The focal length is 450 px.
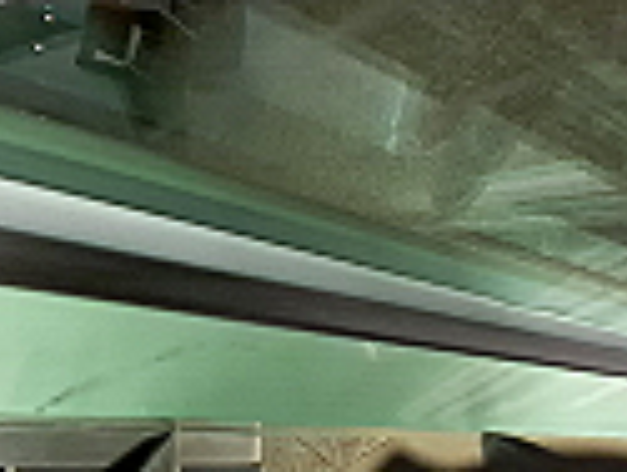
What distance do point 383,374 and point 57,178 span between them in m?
0.133

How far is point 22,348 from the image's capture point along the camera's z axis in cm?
11.4

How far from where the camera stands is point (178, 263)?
0.461 ft

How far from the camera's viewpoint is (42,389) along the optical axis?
120mm

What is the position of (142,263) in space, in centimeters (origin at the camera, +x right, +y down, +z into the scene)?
(-5.2, 0.8, 13.4)

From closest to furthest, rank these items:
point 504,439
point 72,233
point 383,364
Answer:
point 504,439 → point 72,233 → point 383,364

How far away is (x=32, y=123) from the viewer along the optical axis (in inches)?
4.45

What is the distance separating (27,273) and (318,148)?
9.3 cm

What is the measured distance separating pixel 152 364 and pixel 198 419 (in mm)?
30

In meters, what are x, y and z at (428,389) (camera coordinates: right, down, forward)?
(0.046, 0.063, 0.190)

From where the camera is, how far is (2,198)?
113 millimetres

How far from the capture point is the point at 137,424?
0.143m

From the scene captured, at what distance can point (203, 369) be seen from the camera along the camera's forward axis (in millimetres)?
143

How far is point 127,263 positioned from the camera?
0.131m

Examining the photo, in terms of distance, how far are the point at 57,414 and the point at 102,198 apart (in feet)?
0.210

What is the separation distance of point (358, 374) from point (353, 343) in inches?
0.56

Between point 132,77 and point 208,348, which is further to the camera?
point 208,348

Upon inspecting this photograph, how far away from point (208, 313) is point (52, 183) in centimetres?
5.8

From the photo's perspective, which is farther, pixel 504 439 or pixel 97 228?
pixel 97 228

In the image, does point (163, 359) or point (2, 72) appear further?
point (163, 359)

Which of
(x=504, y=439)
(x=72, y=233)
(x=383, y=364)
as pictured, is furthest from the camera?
(x=383, y=364)

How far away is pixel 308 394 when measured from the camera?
166mm

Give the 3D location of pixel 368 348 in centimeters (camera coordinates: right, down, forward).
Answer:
(2.0, 4.2, 17.1)
